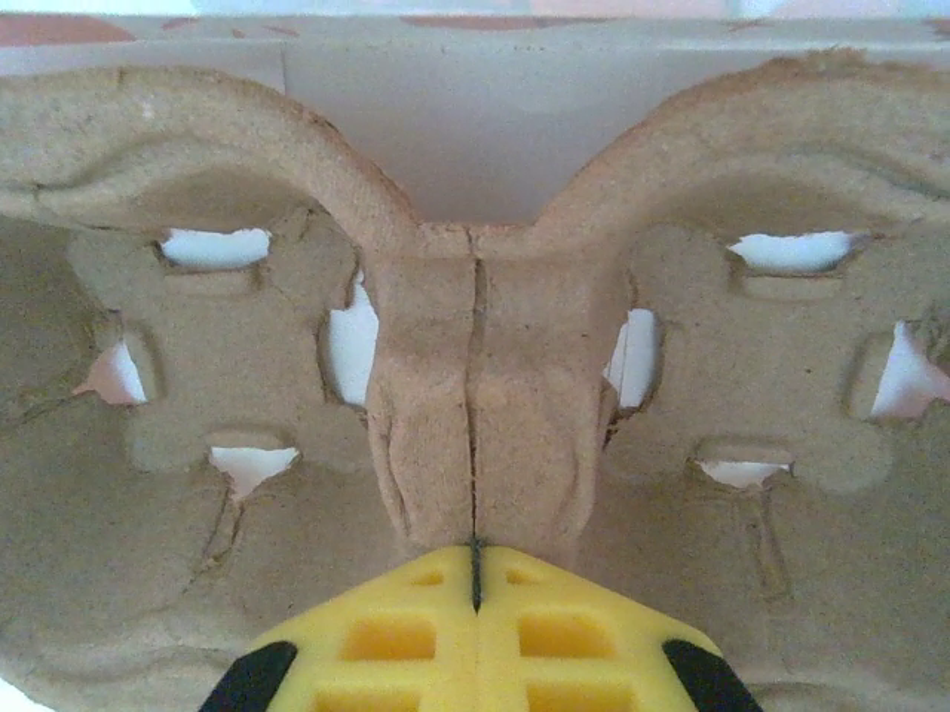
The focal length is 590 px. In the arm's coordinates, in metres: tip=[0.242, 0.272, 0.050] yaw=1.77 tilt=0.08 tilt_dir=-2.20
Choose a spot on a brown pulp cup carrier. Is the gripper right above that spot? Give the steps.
Brown pulp cup carrier: pixel (193, 371)
Going straight down, the gripper lands at: (485, 446)
Error right in the image ~ -0.064 m
Error up in the image ~ 0.018 m
Image right, in the arm's axes = (cos(yaw), sin(yaw)) = (cos(1.77), sin(1.77)) = (-0.198, 0.980)
Image up, in the arm's axes = (-sin(yaw), cos(yaw)) = (-0.980, -0.198)
Move = error right * image right + error up * image up = -0.064 * (-0.198, 0.980) + 0.018 * (-0.980, -0.198) = (-0.005, -0.066) m
New position = tip + move = (0.242, 0.272) + (-0.005, -0.066) = (0.237, 0.206) m
Length of the move = sqrt((-0.005)**2 + (-0.066)**2) = 0.066 m
Lined up (within 0.02 m)? 0.066 >= 0.02, so no
